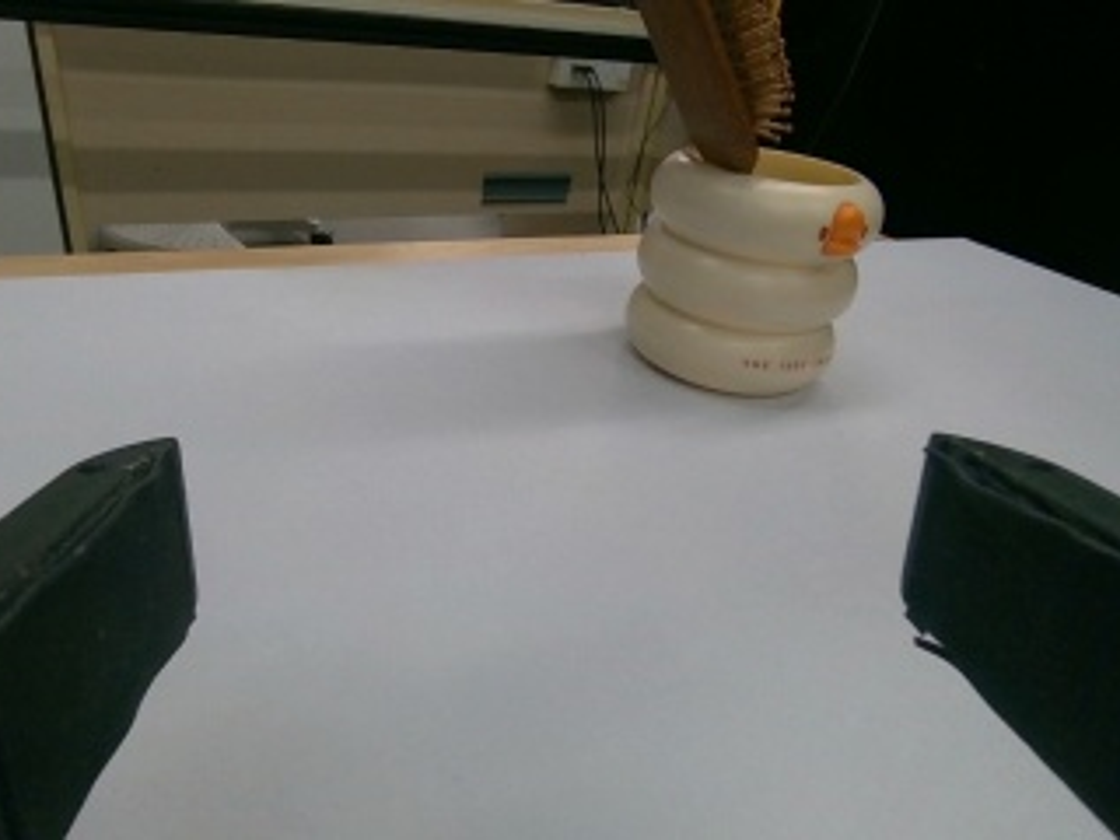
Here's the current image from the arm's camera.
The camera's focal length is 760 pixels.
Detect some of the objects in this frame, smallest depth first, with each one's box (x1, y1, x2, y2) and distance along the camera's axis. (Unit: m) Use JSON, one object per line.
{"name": "wooden hair brush", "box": [640, 0, 794, 172], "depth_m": 0.288}
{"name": "cream ribbed cup", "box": [626, 150, 882, 396], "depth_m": 0.327}
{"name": "white power outlet", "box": [550, 60, 634, 91], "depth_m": 1.525}

